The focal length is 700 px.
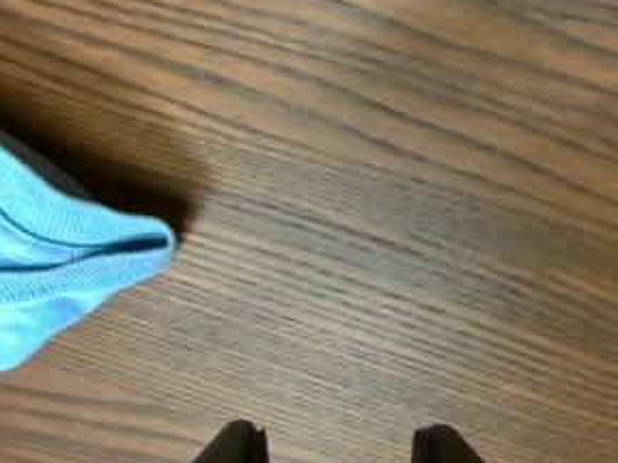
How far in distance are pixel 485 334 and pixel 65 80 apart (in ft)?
0.481

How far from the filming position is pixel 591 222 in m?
0.192

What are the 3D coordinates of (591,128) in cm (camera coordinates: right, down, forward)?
(7.4, -2.7, 18.0)

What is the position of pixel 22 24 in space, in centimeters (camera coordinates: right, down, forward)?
(-8.1, -5.9, 19.8)

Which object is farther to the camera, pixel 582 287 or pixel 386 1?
pixel 582 287

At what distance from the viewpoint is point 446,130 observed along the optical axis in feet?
0.617

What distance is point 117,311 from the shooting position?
238mm

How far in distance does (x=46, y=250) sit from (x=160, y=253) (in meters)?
0.031

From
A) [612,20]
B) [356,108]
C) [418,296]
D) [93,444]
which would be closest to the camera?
[612,20]

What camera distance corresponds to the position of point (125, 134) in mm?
208

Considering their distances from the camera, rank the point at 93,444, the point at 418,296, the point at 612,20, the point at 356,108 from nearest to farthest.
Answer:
the point at 612,20 → the point at 356,108 → the point at 418,296 → the point at 93,444

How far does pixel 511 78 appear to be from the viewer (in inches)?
7.02

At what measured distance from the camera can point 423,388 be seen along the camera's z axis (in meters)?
0.228

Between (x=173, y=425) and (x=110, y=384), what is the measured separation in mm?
27

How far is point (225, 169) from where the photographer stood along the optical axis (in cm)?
20.6

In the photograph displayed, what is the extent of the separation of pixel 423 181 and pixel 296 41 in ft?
0.172

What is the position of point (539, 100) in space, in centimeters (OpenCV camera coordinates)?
(6.1, -3.4, 18.0)

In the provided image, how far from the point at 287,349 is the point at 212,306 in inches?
1.12

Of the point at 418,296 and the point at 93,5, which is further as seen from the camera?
the point at 418,296

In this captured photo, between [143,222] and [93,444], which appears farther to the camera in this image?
[93,444]

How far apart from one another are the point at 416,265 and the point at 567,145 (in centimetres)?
5.6

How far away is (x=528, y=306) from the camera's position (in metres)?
0.208

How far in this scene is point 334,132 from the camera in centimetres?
19.5
